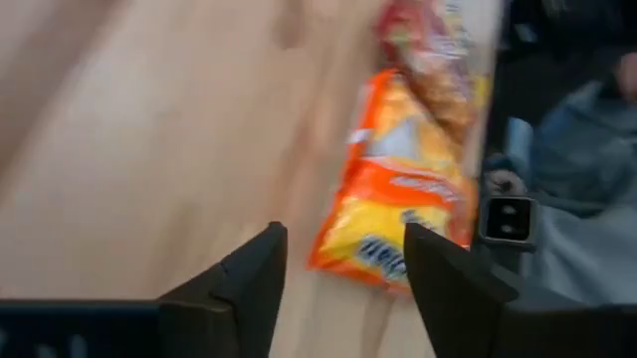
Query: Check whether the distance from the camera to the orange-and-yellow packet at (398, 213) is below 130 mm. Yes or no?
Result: no
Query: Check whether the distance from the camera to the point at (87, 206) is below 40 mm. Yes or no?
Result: no
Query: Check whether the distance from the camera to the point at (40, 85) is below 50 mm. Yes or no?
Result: no
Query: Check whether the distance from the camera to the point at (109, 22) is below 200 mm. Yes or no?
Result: yes
